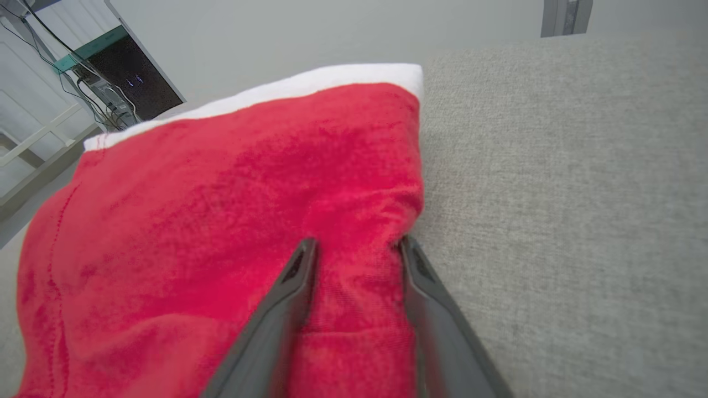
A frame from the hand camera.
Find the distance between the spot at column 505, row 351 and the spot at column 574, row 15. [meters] They're about 0.485 m apart.
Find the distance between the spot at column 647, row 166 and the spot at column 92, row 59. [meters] They're about 1.431 m apart.
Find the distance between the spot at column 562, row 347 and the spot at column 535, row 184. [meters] They're about 0.072 m apart.
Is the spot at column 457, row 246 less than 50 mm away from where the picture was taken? no
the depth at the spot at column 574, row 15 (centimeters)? I'd say 35.5 cm.
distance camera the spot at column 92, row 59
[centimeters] 92.2 cm.
